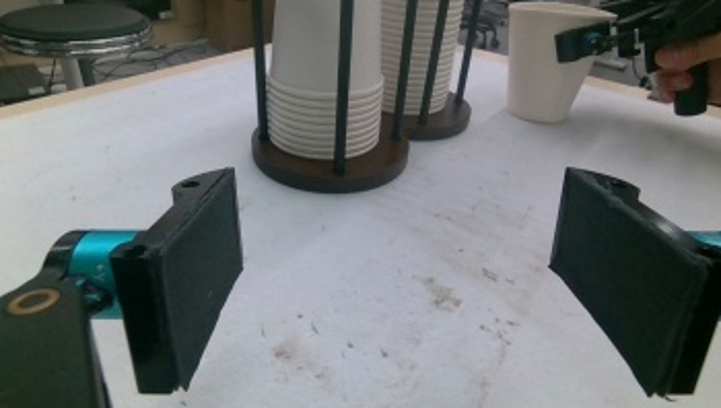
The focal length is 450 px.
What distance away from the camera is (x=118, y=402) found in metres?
0.15

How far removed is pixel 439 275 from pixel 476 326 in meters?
0.03

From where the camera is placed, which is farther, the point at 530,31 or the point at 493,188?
the point at 530,31

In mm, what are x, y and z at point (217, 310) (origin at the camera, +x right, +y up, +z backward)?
(-30, -22, -94)

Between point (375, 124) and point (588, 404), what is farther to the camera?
point (375, 124)

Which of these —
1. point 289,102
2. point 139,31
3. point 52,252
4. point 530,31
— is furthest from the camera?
point 139,31

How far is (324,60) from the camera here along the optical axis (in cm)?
24.7

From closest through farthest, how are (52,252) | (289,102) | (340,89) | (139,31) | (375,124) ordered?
(52,252)
(340,89)
(289,102)
(375,124)
(139,31)

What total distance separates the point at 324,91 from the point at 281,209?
0.07 meters

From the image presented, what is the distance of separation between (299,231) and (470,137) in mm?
182

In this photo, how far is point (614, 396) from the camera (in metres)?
0.17

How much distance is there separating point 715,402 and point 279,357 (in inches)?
6.64

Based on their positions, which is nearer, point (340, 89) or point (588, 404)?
point (588, 404)

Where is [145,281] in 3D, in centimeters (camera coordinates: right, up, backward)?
(-3.3, -1.2, -6.8)

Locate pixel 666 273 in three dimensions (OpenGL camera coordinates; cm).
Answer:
(5.0, -1.1, -7.3)

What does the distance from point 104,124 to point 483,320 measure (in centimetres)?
29.3

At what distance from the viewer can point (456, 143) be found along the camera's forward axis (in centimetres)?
34.5

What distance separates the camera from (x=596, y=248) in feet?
0.30

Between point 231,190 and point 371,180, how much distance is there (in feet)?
0.57

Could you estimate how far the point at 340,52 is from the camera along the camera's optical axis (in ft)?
0.74

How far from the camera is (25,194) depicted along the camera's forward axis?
0.804 feet

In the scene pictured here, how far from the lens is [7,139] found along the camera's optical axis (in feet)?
0.96

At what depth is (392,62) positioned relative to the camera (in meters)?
0.33
